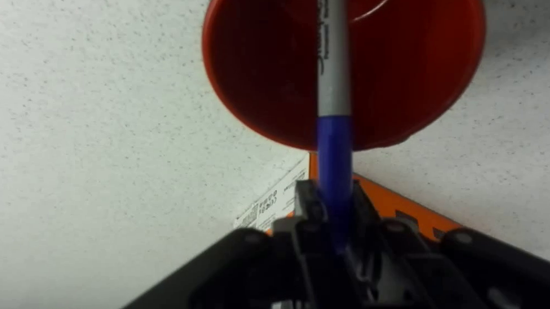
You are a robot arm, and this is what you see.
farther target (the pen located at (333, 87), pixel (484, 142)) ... pixel (484, 142)
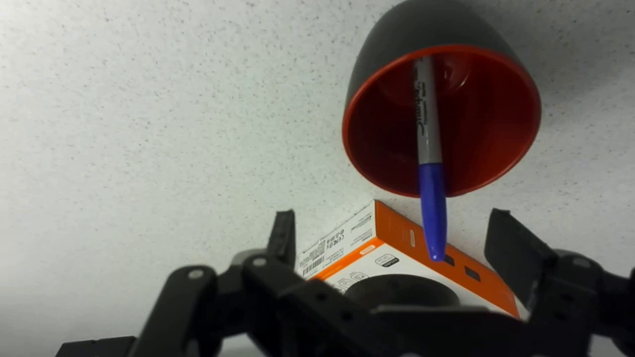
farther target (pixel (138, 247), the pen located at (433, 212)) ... pixel (138, 247)
